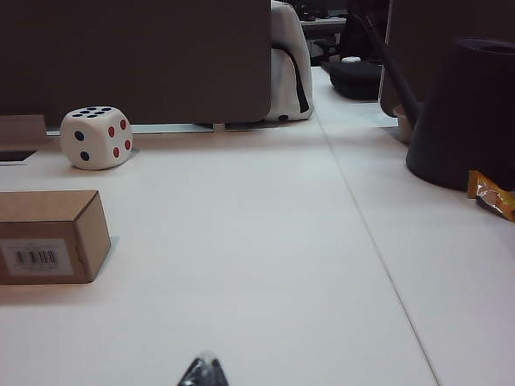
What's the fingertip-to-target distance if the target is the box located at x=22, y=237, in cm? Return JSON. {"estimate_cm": 31.7}
